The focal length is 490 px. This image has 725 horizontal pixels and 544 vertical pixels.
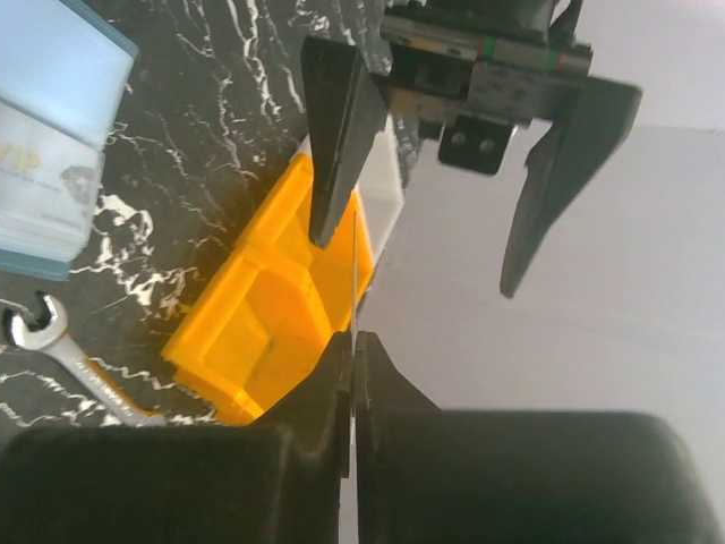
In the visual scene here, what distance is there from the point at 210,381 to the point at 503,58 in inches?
12.06

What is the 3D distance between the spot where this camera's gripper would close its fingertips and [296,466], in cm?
10.9

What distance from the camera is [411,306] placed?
0.838 m

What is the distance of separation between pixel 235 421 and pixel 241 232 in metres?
0.178

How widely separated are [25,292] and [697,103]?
97.5 centimetres

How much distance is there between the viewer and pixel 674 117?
858mm

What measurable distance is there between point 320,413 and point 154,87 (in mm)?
339

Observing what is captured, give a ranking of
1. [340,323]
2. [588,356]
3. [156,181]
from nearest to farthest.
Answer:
1. [156,181]
2. [340,323]
3. [588,356]

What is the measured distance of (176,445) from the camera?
0.106 ft

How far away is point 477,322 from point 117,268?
1.912ft

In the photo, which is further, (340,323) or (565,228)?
(565,228)

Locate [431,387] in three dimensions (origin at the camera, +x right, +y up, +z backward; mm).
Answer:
(107, -179, -764)

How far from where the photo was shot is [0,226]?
9.84 inches

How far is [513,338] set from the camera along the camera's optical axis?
771mm

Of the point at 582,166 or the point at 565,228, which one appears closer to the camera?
the point at 582,166

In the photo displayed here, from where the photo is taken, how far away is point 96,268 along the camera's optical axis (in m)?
0.331

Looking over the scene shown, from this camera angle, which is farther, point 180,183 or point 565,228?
point 565,228

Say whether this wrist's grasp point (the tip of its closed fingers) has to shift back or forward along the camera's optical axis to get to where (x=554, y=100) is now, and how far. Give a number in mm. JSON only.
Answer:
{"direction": "forward", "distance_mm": 39}

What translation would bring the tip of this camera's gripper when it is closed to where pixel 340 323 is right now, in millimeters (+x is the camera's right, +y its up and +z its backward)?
(-17, -40, -413)

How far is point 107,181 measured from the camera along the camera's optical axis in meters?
0.325

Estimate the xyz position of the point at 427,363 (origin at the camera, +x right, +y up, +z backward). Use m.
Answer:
(0.104, -0.146, -0.784)

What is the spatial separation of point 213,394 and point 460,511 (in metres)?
0.399

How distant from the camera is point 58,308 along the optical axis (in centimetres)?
30.4

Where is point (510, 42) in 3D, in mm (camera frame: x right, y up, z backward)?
(54, 83, -178)

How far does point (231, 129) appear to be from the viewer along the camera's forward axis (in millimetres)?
435

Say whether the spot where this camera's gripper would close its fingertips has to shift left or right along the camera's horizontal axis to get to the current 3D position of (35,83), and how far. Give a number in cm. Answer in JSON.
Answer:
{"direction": "left", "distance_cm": 16.8}

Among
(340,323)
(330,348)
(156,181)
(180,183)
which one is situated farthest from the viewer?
(340,323)
